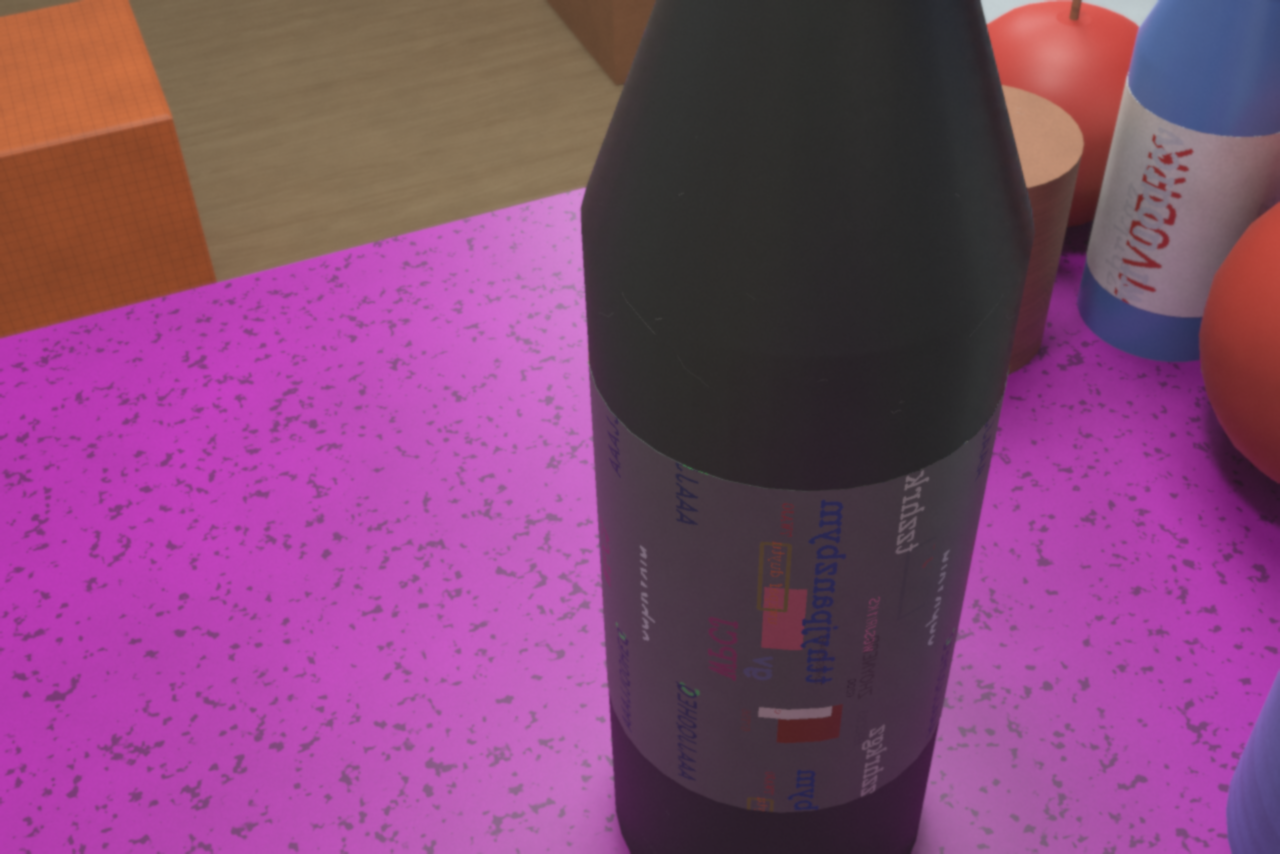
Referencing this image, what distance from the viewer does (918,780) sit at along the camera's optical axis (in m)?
0.259

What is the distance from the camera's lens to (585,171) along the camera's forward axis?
2.004 metres

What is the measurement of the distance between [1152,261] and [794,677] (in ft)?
0.642

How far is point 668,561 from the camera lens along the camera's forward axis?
0.211 metres

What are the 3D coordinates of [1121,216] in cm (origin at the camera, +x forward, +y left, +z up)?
(36.7, -11.9, 5.2)

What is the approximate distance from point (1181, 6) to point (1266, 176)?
0.045 metres

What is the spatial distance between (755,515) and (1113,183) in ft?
0.694

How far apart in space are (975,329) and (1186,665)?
0.531 ft

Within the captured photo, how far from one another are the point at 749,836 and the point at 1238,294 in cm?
16.5

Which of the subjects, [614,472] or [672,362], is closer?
[672,362]

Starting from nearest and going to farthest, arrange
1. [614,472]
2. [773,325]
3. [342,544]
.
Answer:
[773,325] → [614,472] → [342,544]

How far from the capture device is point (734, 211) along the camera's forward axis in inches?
6.76

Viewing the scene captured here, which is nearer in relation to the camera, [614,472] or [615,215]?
[615,215]

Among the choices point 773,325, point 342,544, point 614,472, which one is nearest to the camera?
point 773,325

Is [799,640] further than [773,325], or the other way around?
[799,640]

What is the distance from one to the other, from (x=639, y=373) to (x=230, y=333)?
237mm

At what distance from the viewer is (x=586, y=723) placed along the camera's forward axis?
1.001ft

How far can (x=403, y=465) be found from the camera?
362mm

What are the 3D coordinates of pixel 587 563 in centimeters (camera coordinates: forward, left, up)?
(33.7, 1.2, -3.1)

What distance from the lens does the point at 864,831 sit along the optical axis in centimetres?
25.4

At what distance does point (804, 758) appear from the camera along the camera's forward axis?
23.3 centimetres

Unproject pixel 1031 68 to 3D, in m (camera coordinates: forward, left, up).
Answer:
(0.389, -0.102, 0.094)

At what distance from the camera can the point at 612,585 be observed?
0.763 feet
